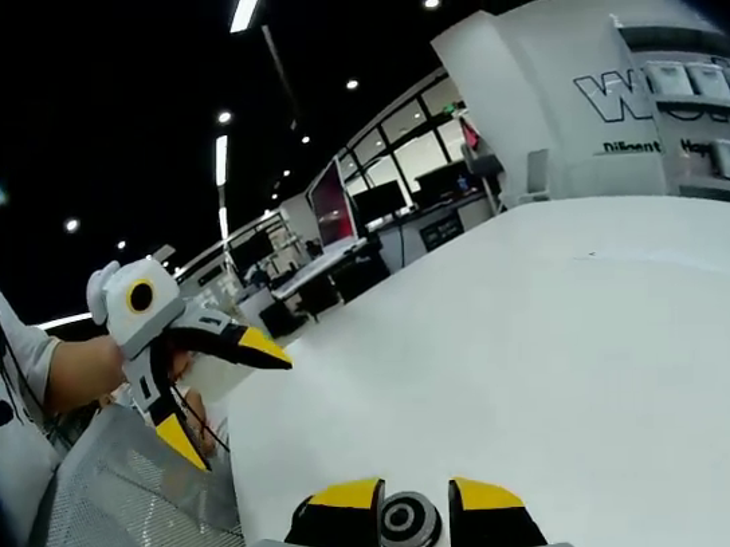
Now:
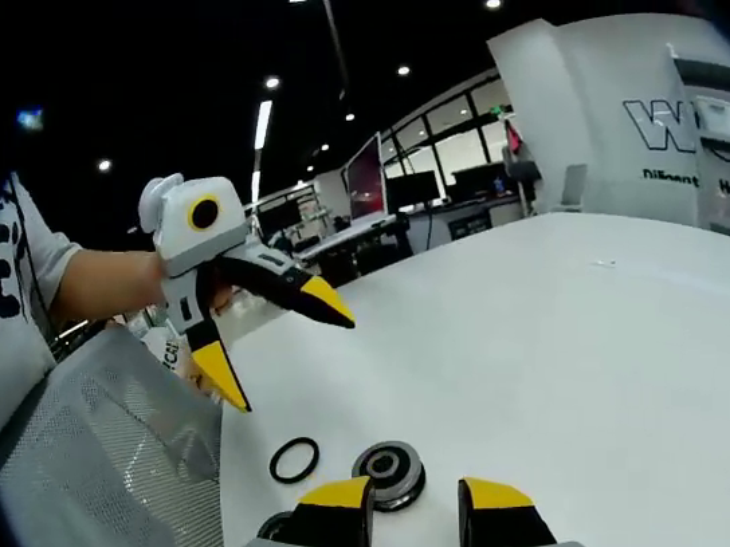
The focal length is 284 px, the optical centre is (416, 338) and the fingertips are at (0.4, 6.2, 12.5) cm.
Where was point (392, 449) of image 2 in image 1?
[406, 501]
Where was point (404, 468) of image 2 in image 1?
[420, 519]
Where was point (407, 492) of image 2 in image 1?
[424, 541]
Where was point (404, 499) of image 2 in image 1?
out of view
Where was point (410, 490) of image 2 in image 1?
[427, 538]
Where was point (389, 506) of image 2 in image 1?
out of view
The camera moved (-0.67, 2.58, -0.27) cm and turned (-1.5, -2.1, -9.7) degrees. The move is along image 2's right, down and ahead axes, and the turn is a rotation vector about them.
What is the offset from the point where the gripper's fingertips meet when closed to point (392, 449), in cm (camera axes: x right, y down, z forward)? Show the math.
Match in image 1: (406, 501)
Lens distortion: too large to triangulate
Depth by eye ≈ 16.1 cm
Right of the camera ≈ -1.4 cm
Down from the camera ≈ 6.7 cm
From the fingertips = (right, down, depth) − fingertips = (-1.4, 6.7, 16.1) − (0.4, 6.2, 12.5) = (-1.8, 0.5, 3.6) cm
Between the fingers? no
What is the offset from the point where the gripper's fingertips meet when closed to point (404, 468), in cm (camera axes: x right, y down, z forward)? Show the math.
Match in image 1: (420, 519)
Lens distortion: too large to triangulate
Depth by eye ≈ 14.6 cm
Right of the camera ≈ -0.7 cm
Down from the camera ≈ 7.2 cm
From the fingertips = (right, down, depth) − fingertips = (-0.7, 7.2, 14.6) − (0.4, 6.2, 12.5) = (-1.1, 1.0, 2.1) cm
Between the fingers? no
